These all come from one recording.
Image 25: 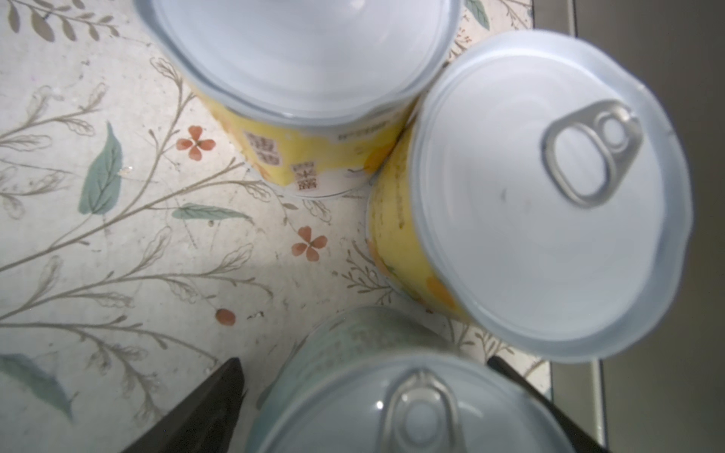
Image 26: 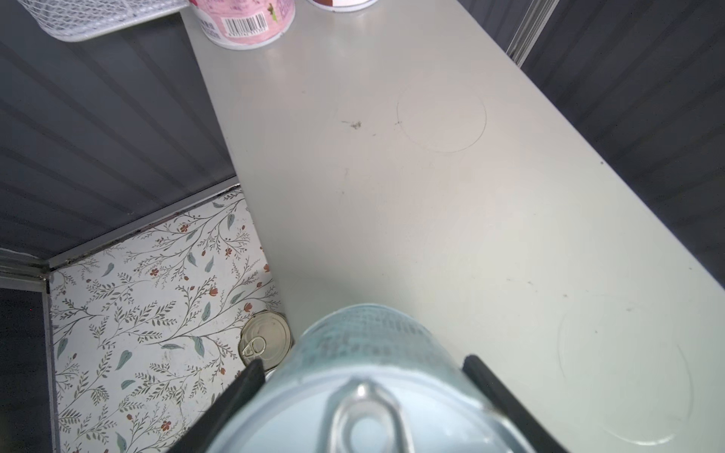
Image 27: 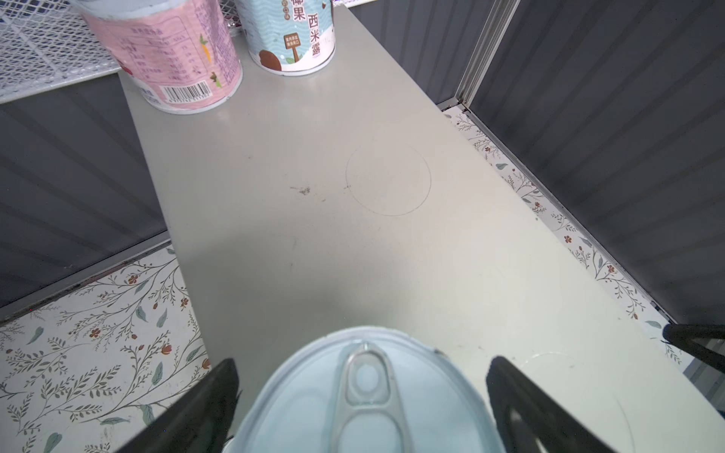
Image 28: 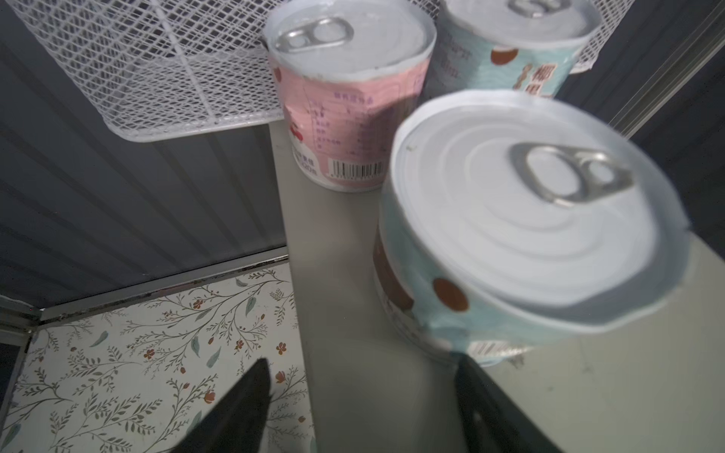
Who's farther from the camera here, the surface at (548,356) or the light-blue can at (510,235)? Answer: It would be the surface at (548,356).
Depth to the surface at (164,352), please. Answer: Estimated at 41.7 cm.
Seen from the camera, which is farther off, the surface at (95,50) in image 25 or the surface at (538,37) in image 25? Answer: The surface at (95,50) in image 25 is further.
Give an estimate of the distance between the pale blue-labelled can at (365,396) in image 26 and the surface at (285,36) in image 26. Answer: Straight line: 23.3 cm.
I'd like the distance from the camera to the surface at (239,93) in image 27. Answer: It's about 19.9 cm away.
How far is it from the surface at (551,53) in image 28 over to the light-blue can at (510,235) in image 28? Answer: Around 9.9 cm.
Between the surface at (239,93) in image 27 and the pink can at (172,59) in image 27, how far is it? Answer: About 4.8 cm apart.
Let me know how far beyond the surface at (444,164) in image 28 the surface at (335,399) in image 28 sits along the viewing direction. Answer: Around 2.1 cm deeper.
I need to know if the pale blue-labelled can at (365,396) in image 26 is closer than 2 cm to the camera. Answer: Nope.
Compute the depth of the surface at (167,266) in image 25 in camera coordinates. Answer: 10.1 cm, roughly.
